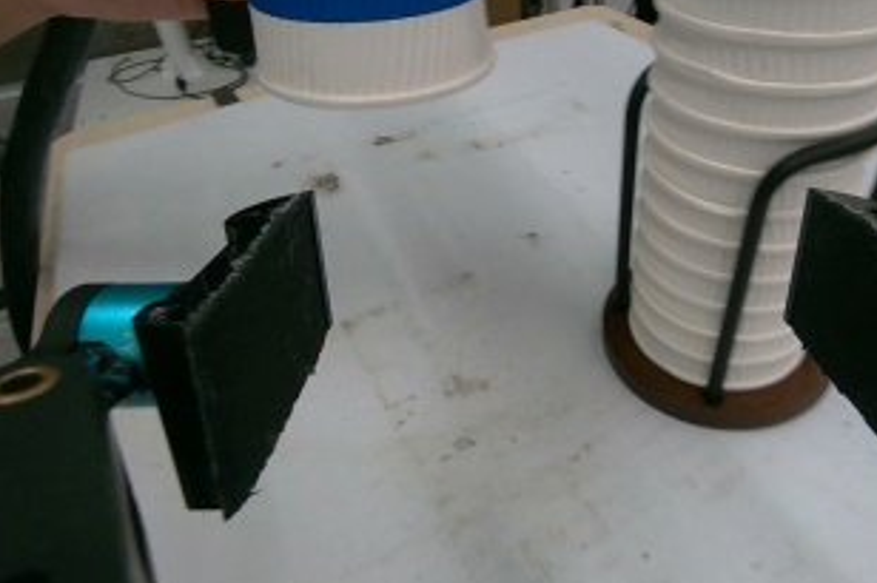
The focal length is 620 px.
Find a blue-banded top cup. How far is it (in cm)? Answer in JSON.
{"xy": [368, 18], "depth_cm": 16.0}
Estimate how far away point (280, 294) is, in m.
0.091
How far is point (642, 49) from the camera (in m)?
0.588
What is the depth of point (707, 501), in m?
0.233
